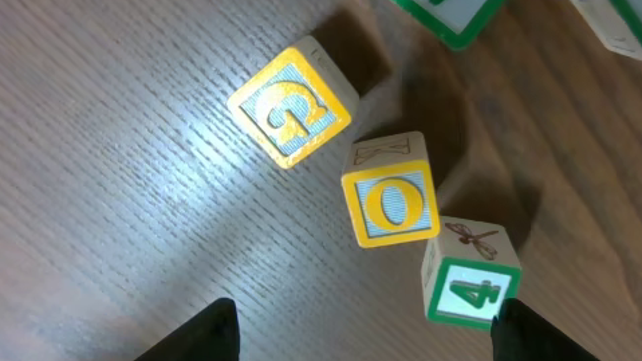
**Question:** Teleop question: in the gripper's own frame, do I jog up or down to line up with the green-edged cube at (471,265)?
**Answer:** The gripper should go down.

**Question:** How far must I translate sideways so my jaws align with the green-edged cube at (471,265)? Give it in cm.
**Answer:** Estimate: 4.0 centimeters right.

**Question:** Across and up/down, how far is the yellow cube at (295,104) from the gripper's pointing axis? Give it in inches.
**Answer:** Shift 0.8 inches left and 1.2 inches up.

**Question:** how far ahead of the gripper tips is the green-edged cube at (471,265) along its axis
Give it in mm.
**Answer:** 55 millimeters more.

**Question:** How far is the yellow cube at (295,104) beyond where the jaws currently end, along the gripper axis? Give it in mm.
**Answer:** It's 62 millimeters.

